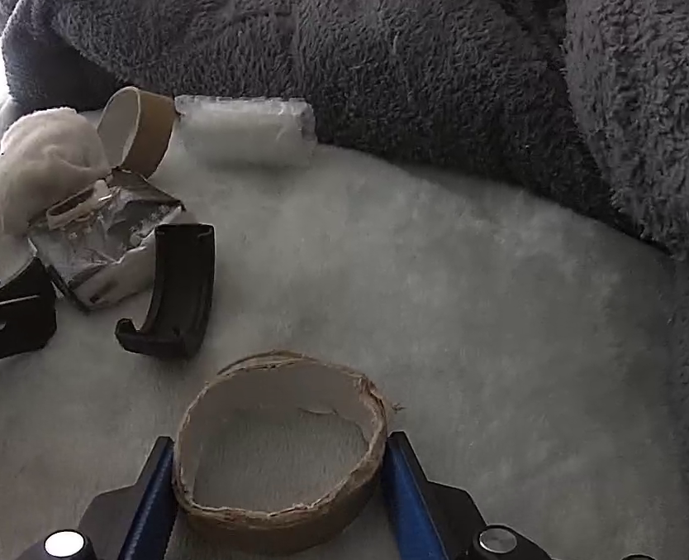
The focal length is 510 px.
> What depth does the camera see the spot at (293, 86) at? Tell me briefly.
Looks like 25.3 centimetres.
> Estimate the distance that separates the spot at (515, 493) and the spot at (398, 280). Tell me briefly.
The distance is about 8.4 centimetres.
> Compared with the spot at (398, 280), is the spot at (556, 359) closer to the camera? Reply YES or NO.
YES
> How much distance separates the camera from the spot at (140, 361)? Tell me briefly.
Looks like 14.7 centimetres.
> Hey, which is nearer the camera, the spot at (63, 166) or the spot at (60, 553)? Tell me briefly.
The spot at (60, 553) is in front.
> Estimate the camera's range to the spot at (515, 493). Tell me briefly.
11.2 centimetres, roughly.
